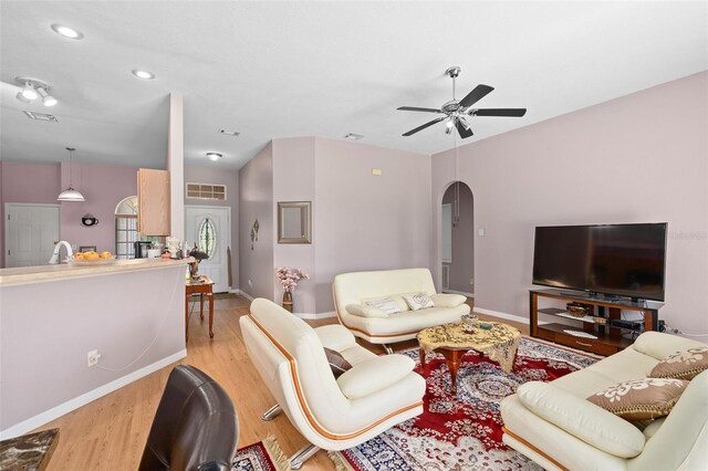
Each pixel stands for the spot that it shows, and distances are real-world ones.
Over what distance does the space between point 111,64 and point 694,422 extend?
4472mm

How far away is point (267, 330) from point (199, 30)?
2.32 m

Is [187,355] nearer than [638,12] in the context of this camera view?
No

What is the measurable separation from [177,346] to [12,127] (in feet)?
14.3

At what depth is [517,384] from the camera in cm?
281

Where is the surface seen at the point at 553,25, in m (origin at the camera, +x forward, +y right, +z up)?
(2.52, 1.54, 1.62)

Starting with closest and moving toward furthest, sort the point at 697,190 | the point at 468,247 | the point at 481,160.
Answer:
the point at 697,190 → the point at 481,160 → the point at 468,247

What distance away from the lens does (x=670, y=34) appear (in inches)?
104

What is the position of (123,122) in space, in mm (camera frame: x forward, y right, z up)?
(4566, -3219, 1582)

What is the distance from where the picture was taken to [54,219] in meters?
7.00

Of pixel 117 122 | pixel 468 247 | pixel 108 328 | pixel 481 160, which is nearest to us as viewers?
pixel 108 328

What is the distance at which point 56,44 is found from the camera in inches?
105

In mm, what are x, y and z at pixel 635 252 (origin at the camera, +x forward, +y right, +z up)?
(3455, 2973, -181)

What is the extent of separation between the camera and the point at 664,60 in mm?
3023

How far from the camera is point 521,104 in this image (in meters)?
4.00

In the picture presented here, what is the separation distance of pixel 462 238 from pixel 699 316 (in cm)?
414

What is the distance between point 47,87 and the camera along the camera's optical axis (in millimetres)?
3443

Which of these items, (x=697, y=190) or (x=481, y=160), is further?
(x=481, y=160)

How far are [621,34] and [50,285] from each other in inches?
189

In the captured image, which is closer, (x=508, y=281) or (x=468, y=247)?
(x=508, y=281)

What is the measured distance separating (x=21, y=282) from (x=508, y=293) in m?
5.41

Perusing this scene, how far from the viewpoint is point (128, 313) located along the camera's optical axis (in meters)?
2.99

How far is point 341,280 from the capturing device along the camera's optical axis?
4.11m
